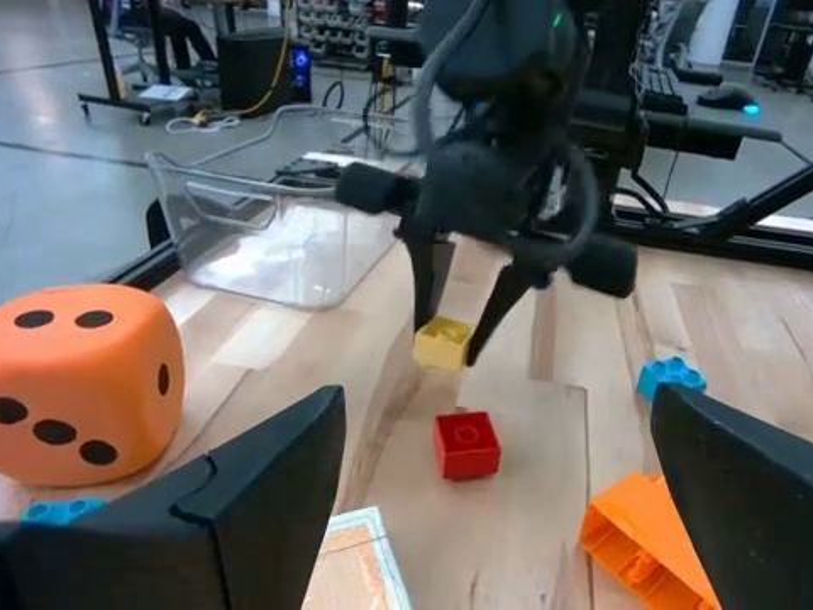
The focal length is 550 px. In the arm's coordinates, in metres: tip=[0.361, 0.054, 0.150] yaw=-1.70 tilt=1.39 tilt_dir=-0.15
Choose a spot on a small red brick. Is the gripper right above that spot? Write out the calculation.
Small red brick: at (466, 444)
Where the gripper would land: below the picture
Offset right in the picture ≈ 0.008 m
Offset up in the picture ≈ 0.139 m
Picture right, in the arm's axes = (cos(yaw), sin(yaw)) = (cos(-1.70), sin(-1.70)) = (-0.129, -0.992)
Picture up, in the arm's axes = (-sin(yaw), cos(yaw)) = (0.992, -0.129)
Move = offset right × picture right + offset up × picture up = 0.008 × (-0.129, -0.992) + 0.139 × (0.992, -0.129) = (0.137, -0.026) m
Goal = tip + move = (0.361, 0.054) + (0.137, -0.026) = (0.498, 0.028) m
Distance to move = √(0.137² + (-0.026)²) = 0.139 m
Lined up (within 0.02 m)? 0.139 ≥ 0.02, so no
